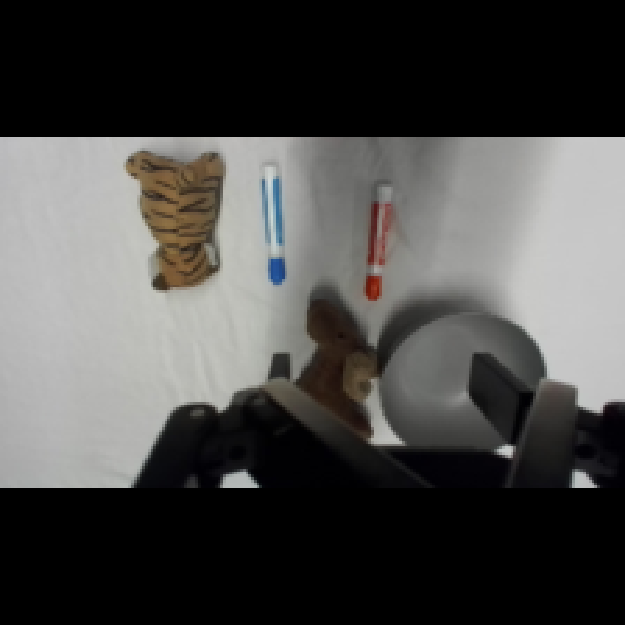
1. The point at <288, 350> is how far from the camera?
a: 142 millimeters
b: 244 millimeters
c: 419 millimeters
c
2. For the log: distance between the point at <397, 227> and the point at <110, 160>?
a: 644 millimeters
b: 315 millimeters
b
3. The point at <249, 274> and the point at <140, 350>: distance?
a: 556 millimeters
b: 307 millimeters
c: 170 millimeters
c
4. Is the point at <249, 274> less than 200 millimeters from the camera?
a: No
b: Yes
a
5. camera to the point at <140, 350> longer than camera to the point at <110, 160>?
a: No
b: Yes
b
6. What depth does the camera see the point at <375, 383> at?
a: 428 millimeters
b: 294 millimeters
a
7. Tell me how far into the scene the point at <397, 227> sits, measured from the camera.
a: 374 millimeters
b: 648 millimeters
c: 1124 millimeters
a
